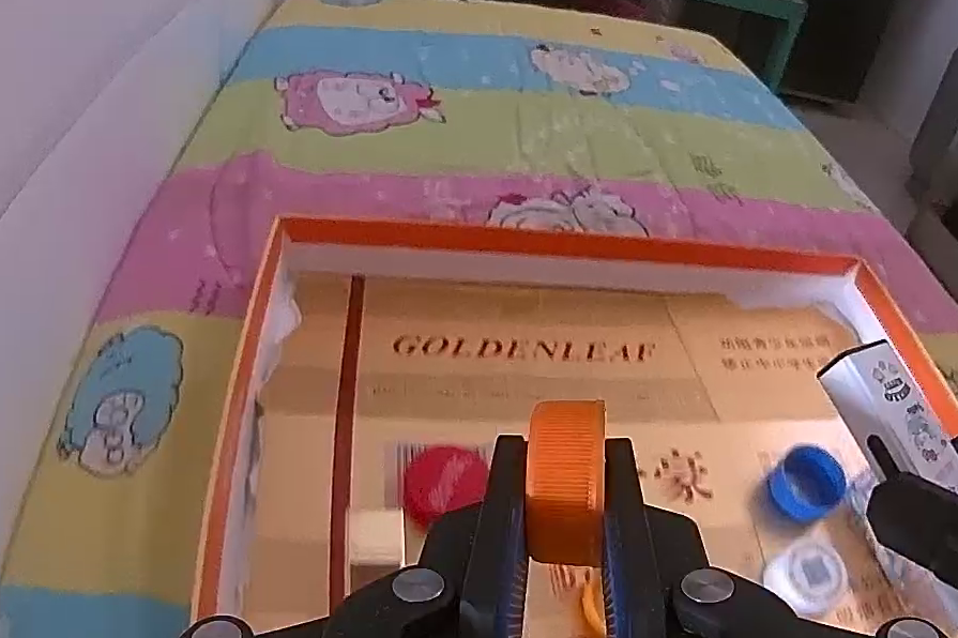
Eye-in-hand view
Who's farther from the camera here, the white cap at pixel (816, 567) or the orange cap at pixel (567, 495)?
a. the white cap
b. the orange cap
a.
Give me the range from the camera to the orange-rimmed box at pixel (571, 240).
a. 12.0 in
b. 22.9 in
a.
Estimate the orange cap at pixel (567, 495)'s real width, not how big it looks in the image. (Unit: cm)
1.3 cm
